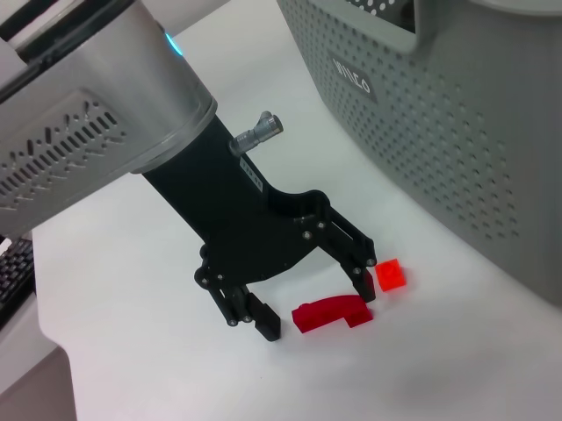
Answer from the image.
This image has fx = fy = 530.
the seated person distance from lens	not in view
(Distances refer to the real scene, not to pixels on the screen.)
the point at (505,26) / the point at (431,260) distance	194 millimetres
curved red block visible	Y
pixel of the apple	apple not found
